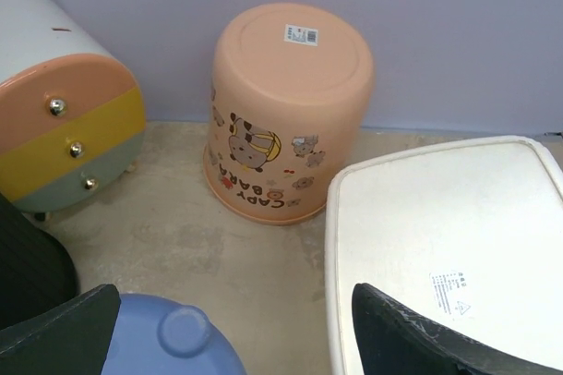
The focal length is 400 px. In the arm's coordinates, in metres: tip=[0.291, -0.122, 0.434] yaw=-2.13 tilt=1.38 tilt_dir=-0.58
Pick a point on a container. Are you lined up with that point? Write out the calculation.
Container: at (293, 64)
Going straight down, the gripper lands at: (220, 372)
Offset right in the image ≈ 0.072 m
Offset up in the image ≈ 0.355 m
Image right, in the arm's axes = (cos(yaw), sin(yaw)) = (cos(-2.13), sin(-2.13)) = (-0.531, -0.848)
Image up, in the arm's axes = (-sin(yaw), cos(yaw)) = (0.848, -0.531)
Move = offset right · image right + offset up · image up = 0.072 · (-0.531, -0.848) + 0.355 · (0.848, -0.531) = (0.263, -0.250) m
Target = tip + move = (0.291, -0.122) + (0.263, -0.250) = (0.554, -0.372) m
Length of the move = √(0.263² + (-0.250)²) = 0.363 m
Lined up (within 0.02 m)? 0.363 ≥ 0.02, so no
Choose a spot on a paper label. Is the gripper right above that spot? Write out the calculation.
Paper label: at (298, 34)
Going straight down, the gripper lands at: (220, 372)
Offset right in the image ≈ 0.081 m
Offset up in the image ≈ 0.412 m
Image right, in the arm's axes = (cos(yaw), sin(yaw)) = (cos(-2.13), sin(-2.13)) = (-0.531, -0.848)
Image up, in the arm's axes = (-sin(yaw), cos(yaw)) = (0.848, -0.531)
Move = offset right · image right + offset up · image up = 0.081 · (-0.531, -0.848) + 0.412 · (0.848, -0.531) = (0.306, -0.287) m
Target = tip + move = (0.291, -0.122) + (0.306, -0.287) = (0.597, -0.409) m
Length of the move = √(0.306² + (-0.287)²) = 0.420 m
Lined up (within 0.02 m)? 0.420 ≥ 0.02, so no
